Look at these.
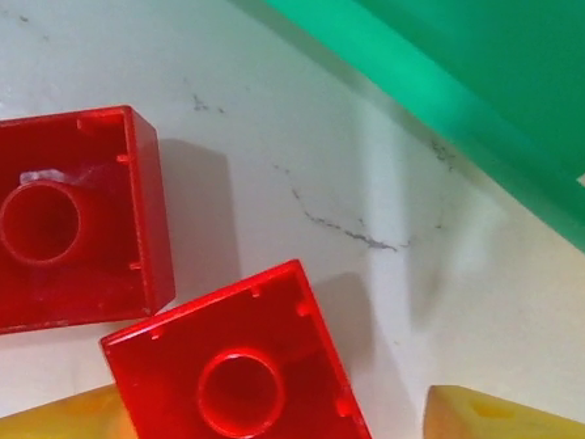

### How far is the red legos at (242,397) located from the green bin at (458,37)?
5.7 centimetres

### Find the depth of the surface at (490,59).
6.4 centimetres

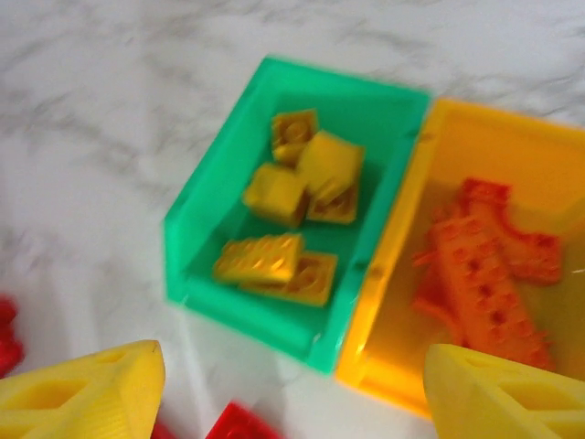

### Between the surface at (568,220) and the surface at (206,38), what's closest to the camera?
the surface at (568,220)

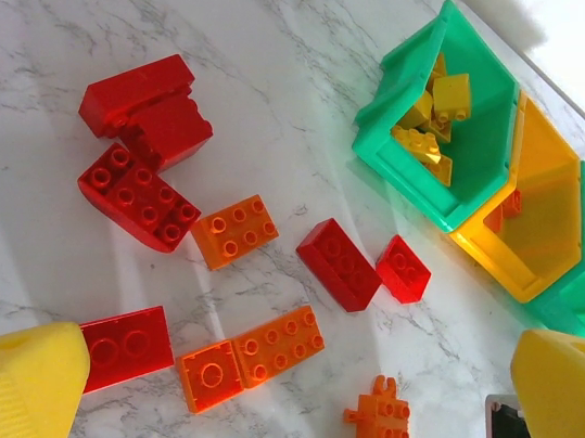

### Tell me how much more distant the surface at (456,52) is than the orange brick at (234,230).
15.2 centimetres

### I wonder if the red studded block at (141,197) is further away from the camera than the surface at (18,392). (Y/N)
Y

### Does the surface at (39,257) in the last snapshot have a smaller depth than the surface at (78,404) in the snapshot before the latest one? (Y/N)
N

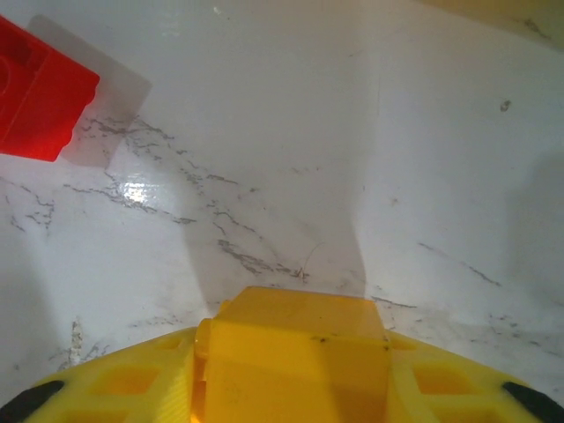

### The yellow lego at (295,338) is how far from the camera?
7.3 centimetres

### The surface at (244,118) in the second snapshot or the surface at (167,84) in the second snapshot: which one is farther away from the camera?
the surface at (167,84) in the second snapshot

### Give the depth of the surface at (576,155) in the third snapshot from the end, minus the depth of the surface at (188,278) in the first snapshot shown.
11.0 centimetres

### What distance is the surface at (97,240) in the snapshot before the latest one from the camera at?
23.6 centimetres

